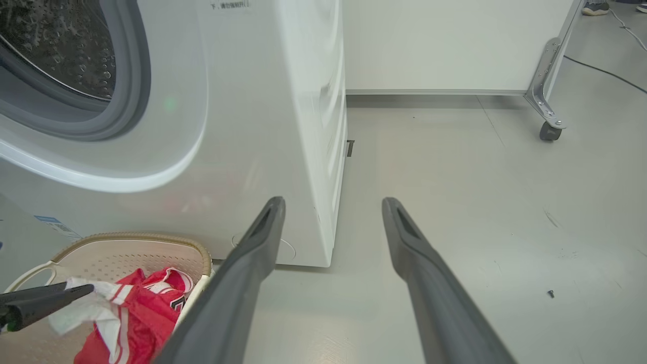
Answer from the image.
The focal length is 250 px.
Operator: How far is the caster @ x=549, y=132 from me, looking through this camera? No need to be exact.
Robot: 66 centimeters
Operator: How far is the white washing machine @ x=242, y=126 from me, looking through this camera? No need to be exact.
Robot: 24 centimeters
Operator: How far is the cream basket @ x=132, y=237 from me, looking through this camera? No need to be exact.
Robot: 39 centimeters
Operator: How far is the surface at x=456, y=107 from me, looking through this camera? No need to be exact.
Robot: 85 centimeters
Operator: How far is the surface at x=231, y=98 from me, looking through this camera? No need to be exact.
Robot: 22 centimeters
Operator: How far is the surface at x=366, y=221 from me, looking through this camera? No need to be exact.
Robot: 54 centimeters
